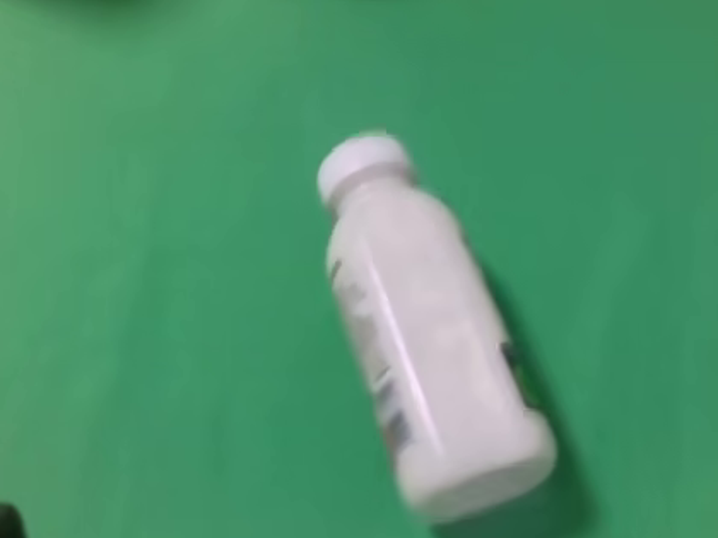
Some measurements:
**How much distance separates the camera from the surface at <248, 248>? Spell it out.**
Seventeen inches

**How much distance separates the camera from the surface at <344, 272>? Spell it out.**
Fifteen inches

**How much distance separates the camera from the surface at <525, 127>? Spell it out.**
Eighteen inches

**How much distance separates the camera from the surface at <28, 94>? Spell it out.**
Nineteen inches

**How much distance separates the camera from the surface at <599, 16>? Spell it out.**
Nineteen inches

